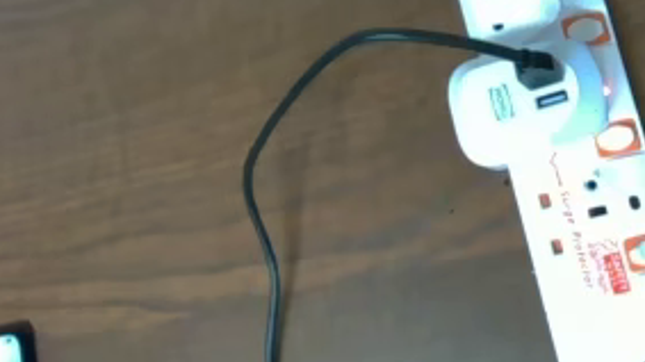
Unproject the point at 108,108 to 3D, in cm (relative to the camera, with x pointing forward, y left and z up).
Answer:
(47.2, 12.9, 4.5)

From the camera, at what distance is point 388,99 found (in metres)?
0.402

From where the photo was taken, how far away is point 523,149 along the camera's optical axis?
31.8 centimetres

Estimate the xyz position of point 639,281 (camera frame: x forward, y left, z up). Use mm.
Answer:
(321, -144, -46)

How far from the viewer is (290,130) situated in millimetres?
423

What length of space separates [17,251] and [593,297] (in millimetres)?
351

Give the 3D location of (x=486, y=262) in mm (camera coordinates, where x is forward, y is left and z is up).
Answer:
(374, -85, -42)

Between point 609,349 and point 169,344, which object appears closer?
point 609,349

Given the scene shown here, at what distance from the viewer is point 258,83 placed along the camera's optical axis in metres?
0.433

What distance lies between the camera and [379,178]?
1.313ft

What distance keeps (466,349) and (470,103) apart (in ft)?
0.429

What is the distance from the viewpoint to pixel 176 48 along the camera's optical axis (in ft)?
1.498

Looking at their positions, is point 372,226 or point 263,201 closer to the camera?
point 372,226

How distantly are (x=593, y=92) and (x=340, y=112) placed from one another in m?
0.148

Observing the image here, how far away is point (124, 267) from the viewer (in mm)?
458

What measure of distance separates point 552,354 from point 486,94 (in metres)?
0.136

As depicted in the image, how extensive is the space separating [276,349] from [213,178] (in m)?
0.104

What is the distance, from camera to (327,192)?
412mm

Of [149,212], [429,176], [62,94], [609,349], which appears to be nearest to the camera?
[609,349]

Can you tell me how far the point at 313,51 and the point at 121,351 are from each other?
208 mm

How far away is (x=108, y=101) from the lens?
47.2 cm

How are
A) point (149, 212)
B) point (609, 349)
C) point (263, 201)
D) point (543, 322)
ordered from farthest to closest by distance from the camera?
point (149, 212) → point (263, 201) → point (543, 322) → point (609, 349)

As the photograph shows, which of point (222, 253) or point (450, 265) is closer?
point (450, 265)
